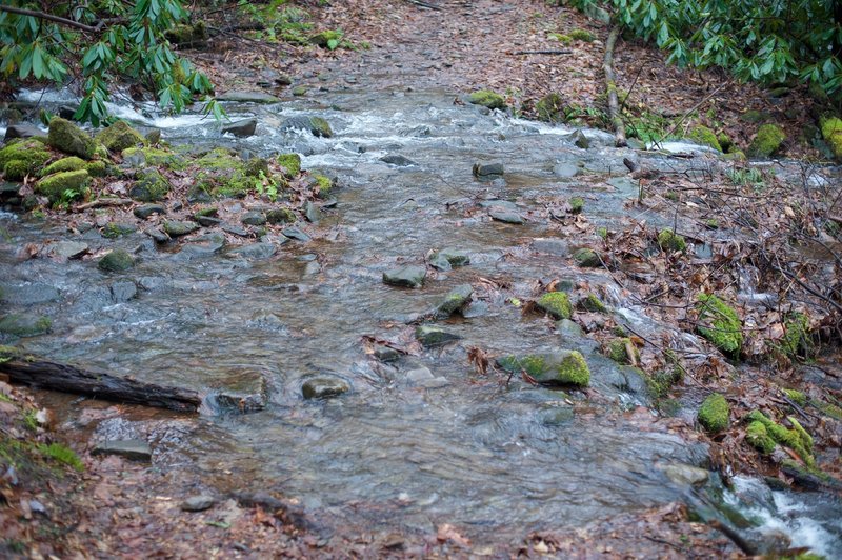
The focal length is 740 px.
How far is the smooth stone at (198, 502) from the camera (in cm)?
342.8
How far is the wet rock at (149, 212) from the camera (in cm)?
715.6
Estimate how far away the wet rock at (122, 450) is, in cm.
376.2
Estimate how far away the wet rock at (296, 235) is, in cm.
714.8
